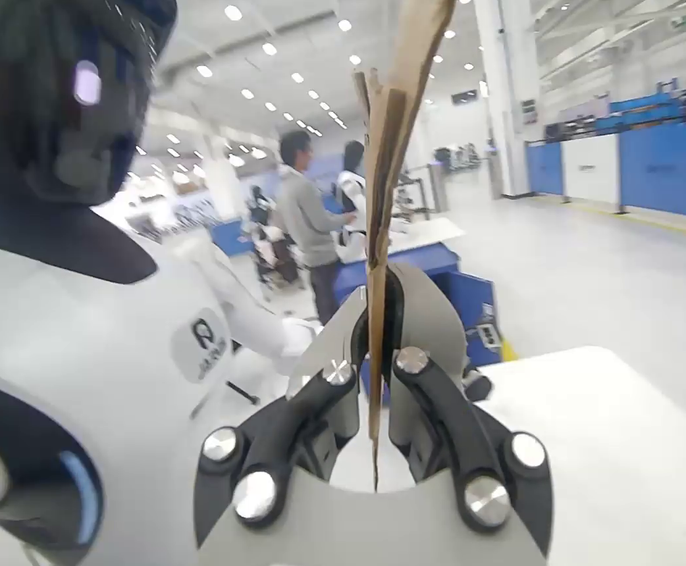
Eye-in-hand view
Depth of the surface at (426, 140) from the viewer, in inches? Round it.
244 inches
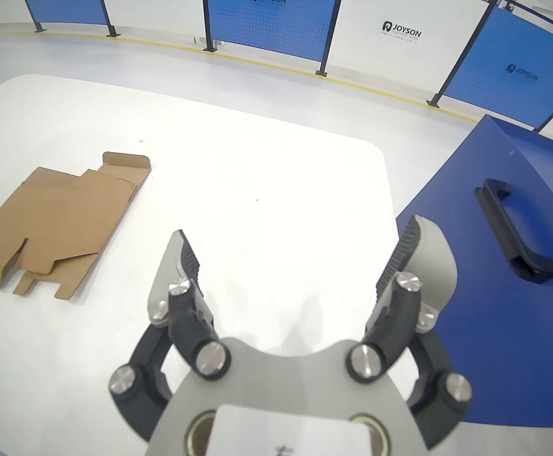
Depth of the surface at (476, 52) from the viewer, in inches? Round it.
72 inches
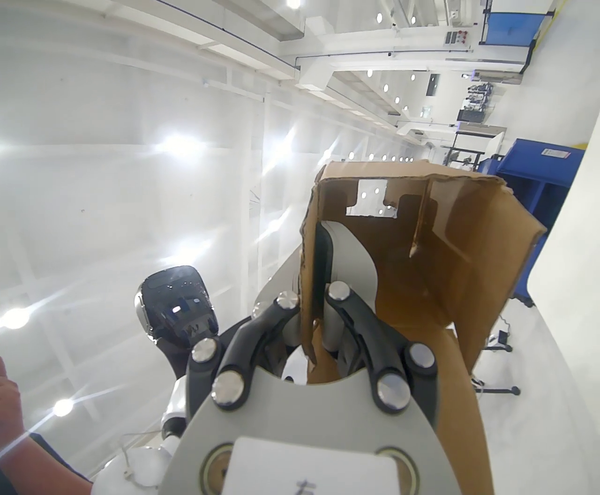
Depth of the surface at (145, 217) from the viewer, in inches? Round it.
125 inches
